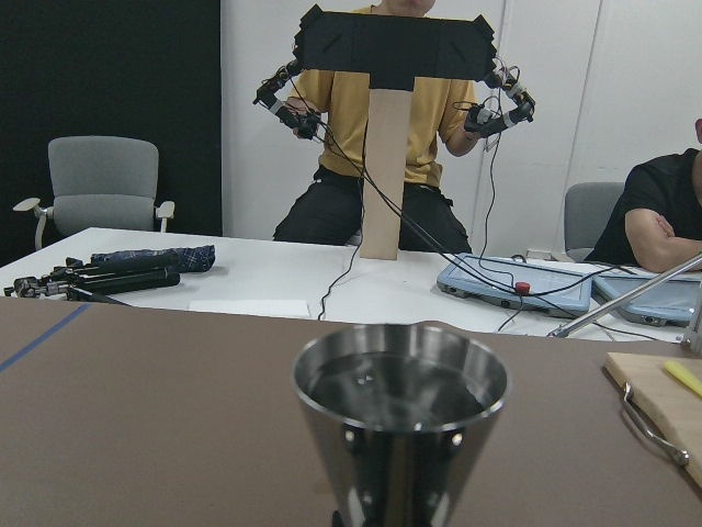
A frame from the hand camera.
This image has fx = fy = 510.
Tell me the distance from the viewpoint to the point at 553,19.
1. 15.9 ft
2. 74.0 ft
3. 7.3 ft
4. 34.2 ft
3. 7.3 ft
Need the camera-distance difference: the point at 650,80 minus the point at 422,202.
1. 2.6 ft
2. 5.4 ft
1. 2.6 ft
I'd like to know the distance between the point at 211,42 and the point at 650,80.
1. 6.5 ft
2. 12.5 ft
1. 6.5 ft
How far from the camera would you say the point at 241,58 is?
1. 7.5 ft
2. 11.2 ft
1. 7.5 ft
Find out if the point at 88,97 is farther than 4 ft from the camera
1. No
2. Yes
2. Yes
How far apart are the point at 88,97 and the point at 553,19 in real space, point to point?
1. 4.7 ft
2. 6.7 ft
2. 6.7 ft
